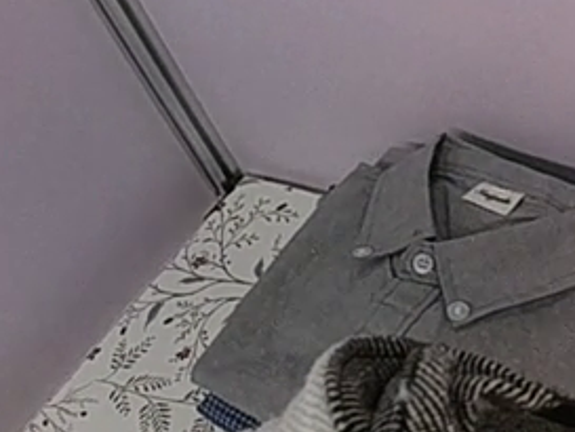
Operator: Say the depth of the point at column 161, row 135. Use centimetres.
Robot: Somewhere near 73.9 cm.
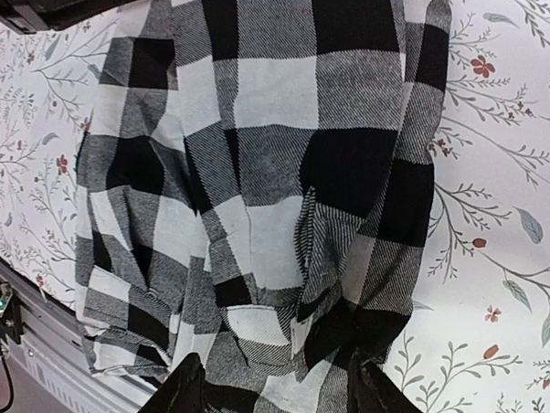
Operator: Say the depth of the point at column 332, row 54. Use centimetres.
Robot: Somewhere near 13.4 cm.
